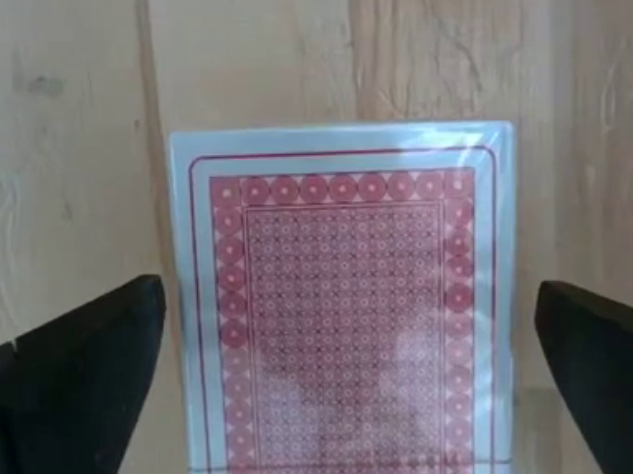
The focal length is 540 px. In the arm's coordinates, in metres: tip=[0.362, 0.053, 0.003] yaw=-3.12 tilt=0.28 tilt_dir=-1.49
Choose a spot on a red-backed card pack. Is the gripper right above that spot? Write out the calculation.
Red-backed card pack: pixel (346, 306)
Going straight down, the gripper lands at: (351, 287)
Error right in the image ≈ -0.001 m
Error up in the image ≈ -0.005 m
Image right, in the arm's axes = (cos(yaw), sin(yaw)) = (cos(-3.12), sin(-3.12)) = (-1.000, -0.022)
Image up, in the arm's axes = (-sin(yaw), cos(yaw)) = (0.022, -1.000)
Move = error right × image right + error up × image up = -0.001 × (-1.000, -0.022) + (-0.005) × (0.022, -1.000) = (0.001, 0.005) m
New position = tip + move = (0.362, 0.053) + (0.001, 0.005) = (0.363, 0.058) m
Length of the move = √(0.001² + 0.005²) = 0.005 m
Lined up (within 0.02 m)? 0.005 < 0.02, so yes
